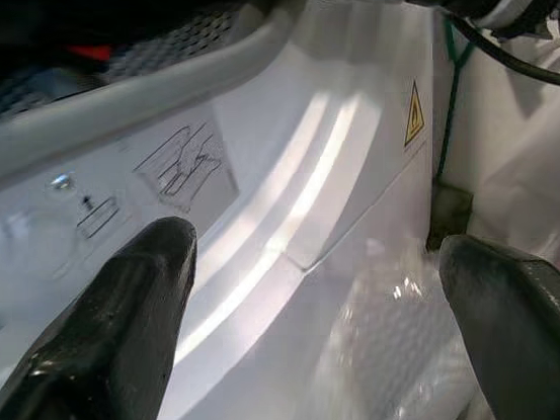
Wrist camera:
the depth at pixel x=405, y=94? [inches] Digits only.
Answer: 10.5
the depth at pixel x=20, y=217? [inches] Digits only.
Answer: 5.8
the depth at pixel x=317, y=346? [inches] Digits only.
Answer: 8.1
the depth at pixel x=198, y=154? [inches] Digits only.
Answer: 7.6
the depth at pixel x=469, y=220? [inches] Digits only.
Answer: 18.7
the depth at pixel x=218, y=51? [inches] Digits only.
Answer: 7.6
